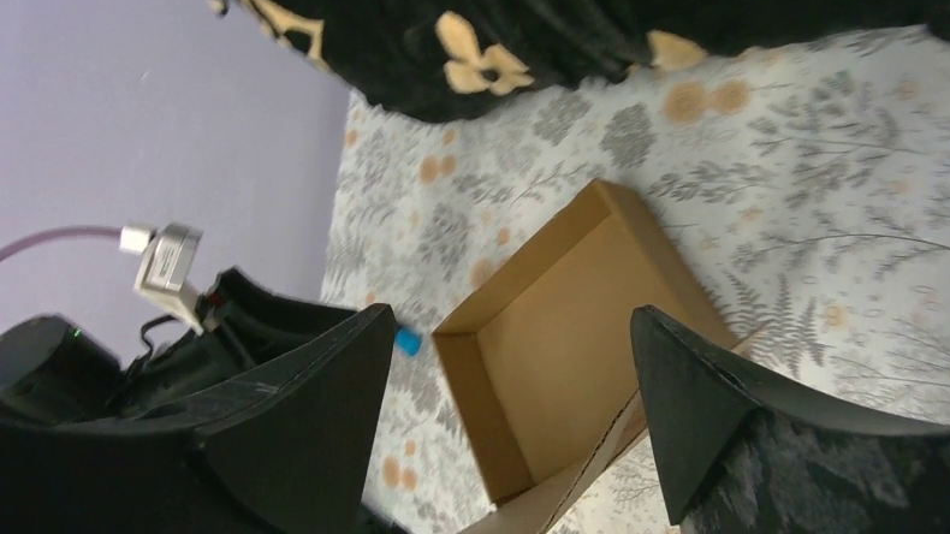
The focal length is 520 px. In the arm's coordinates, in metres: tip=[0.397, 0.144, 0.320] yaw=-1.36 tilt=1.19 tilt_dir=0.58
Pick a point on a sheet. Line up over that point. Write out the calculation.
Sheet: at (819, 155)
Going straight down, the gripper lands at: (803, 329)
Offset right in the picture ≈ 0.023 m
Offset up in the picture ≈ 0.127 m
Picture right, in the arm's axes = (cos(yaw), sin(yaw)) = (cos(-1.36), sin(-1.36)) = (0.209, -0.978)
Picture up, in the arm's axes = (-sin(yaw), cos(yaw)) = (0.978, 0.209)
Move = offset right · picture right + offset up · picture up = 0.023 · (0.209, -0.978) + 0.127 · (0.978, 0.209) = (0.129, 0.004) m
Target = tip + move = (0.397, 0.144) + (0.129, 0.004) = (0.526, 0.148) m
Distance to move = √(0.129² + 0.004²) = 0.129 m
Lined up before moving (within 0.02 m)? 0.129 ≥ 0.02, so no
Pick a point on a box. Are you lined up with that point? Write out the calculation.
Box: at (533, 340)
Going straight down, the gripper lands at: (803, 329)
Offset right in the picture ≈ -0.258 m
Offset up in the picture ≈ -0.007 m
Picture right, in the arm's axes = (cos(yaw), sin(yaw)) = (cos(-1.36), sin(-1.36)) = (0.209, -0.978)
Picture up, in the arm's axes = (-sin(yaw), cos(yaw)) = (0.978, 0.209)
Move = offset right · picture right + offset up · picture up = -0.258 · (0.209, -0.978) + (-0.007) · (0.978, 0.209) = (-0.061, 0.251) m
Target = tip + move = (0.397, 0.144) + (-0.061, 0.251) = (0.336, 0.395) m
Distance to move = √((-0.061)² + 0.251²) = 0.258 m
Lined up (within 0.02 m)? 0.258 ≥ 0.02, so no
